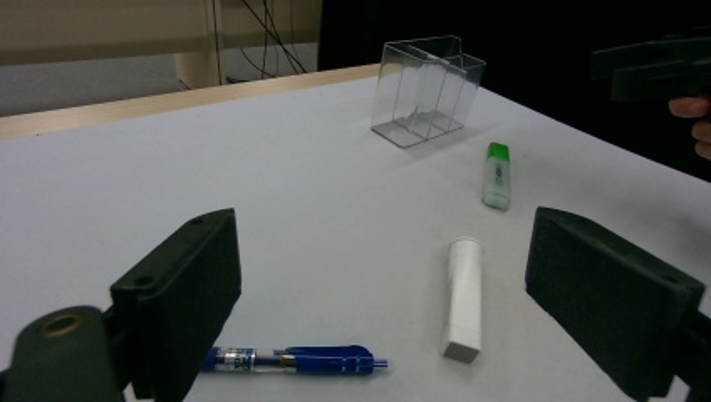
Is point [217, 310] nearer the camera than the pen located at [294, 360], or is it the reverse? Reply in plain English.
Between point [217, 310] and the pen located at [294, 360], the lens is nearest to point [217, 310].
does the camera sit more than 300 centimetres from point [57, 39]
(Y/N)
N
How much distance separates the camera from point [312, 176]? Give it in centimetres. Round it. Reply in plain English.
Looking through the camera, point [312, 176] is about 35 centimetres away.
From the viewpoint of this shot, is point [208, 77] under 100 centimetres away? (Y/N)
N
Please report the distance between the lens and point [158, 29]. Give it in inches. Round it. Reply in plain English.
The z-distance from the camera to point [158, 29] is 58 inches.
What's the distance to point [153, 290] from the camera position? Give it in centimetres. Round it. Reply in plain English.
The camera is separated from point [153, 290] by 6 centimetres.
